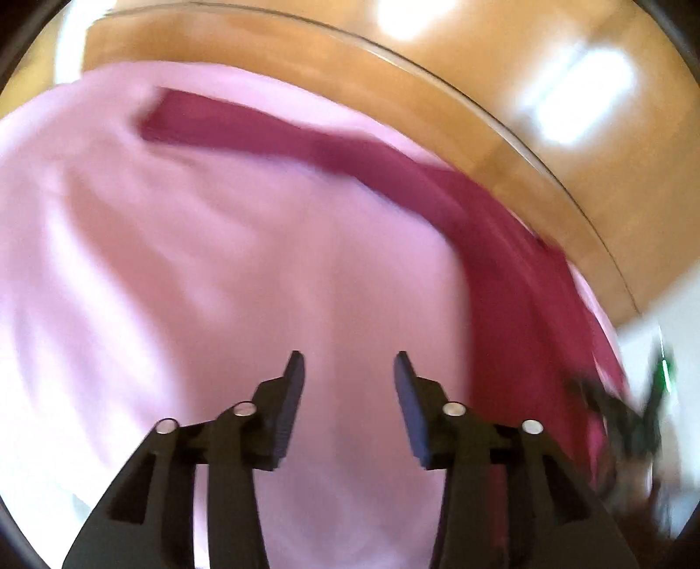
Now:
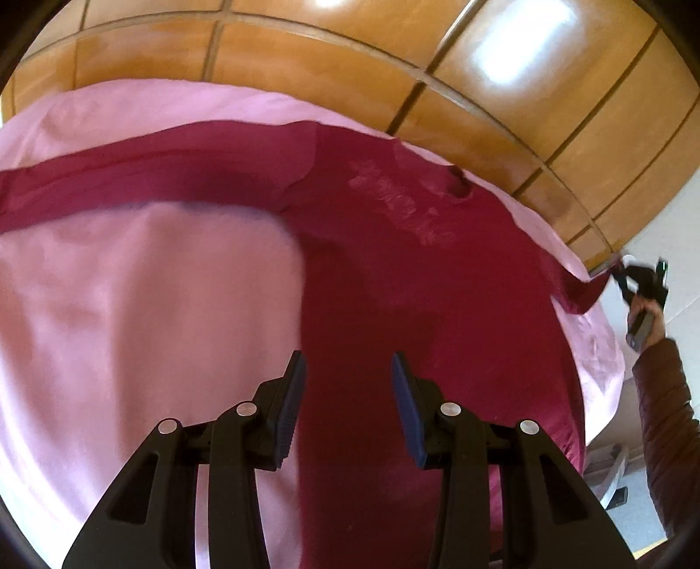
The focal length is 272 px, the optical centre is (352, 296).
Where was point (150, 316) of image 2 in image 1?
[358, 315]
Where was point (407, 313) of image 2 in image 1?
[518, 341]
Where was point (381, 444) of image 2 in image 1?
hidden
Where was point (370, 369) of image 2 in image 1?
[504, 378]
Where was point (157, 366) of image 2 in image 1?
[371, 361]
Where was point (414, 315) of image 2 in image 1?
[522, 343]
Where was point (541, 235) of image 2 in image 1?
[581, 290]
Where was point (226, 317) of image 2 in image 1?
[419, 326]
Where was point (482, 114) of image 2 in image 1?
[551, 178]
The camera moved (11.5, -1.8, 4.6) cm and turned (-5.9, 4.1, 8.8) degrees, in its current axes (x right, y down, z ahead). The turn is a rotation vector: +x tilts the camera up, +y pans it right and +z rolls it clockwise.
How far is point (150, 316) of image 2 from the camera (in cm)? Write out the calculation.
Match in image 1: (358, 315)
Lens distortion: too large to triangulate
Depth by eye ≈ 13.2 cm
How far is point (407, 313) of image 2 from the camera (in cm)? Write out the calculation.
Match in image 1: (518, 341)
Lens distortion: too large to triangulate
Depth by eye ≈ 20.9 cm
